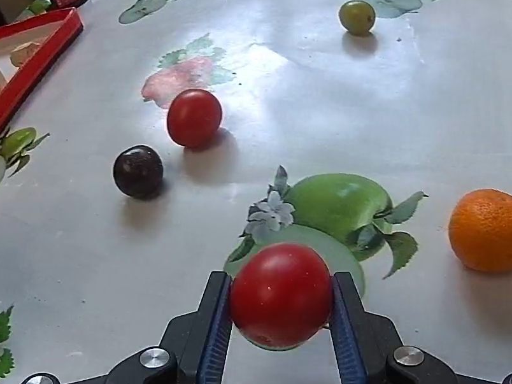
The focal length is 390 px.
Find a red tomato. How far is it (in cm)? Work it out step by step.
Location: (279, 297)
Opposite edges: (244, 335), (320, 258)
Size in the image = √((320 - 244)² + (335 - 258)²) = 108 px
True size ≈ 3.1 cm
Depth = focal length · true size / size in the image = 390 · 3.1 / 108 = 11.2 cm
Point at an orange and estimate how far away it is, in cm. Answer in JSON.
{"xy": [488, 225], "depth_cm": 13.0}
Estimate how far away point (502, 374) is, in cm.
11.6
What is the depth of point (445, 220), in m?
0.16
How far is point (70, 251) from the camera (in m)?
0.19
